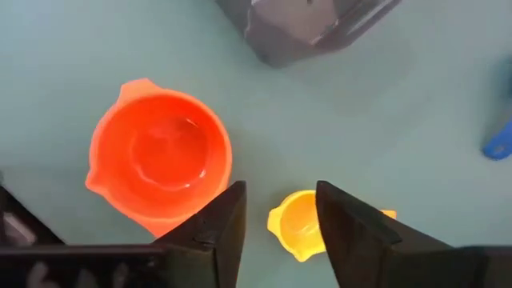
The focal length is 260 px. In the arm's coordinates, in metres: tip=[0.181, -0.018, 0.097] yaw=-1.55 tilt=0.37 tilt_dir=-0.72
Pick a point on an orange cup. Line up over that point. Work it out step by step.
Orange cup: pixel (160, 157)
Spot straight below the gripper: (239, 161)
Error right in the picture ≈ -0.059 m
Error up in the picture ≈ 0.006 m
Picture right, in the arm's axes = (cos(yaw), sin(yaw)) = (cos(-1.55), sin(-1.55)) = (0.021, -1.000)
Picture up, in the arm's axes = (-sin(yaw), cos(yaw)) = (1.000, 0.021)
Move = error right * picture right + error up * picture up = -0.059 * (0.021, -1.000) + 0.006 * (1.000, 0.021) = (0.005, 0.059) m
New position = tip + move = (0.181, -0.018) + (0.005, 0.059) = (0.186, 0.041) m
Distance to move = sqrt(0.005^2 + 0.059^2) = 0.059 m
Lined up before moving (within 0.02 m)? 0.059 >= 0.02, so no
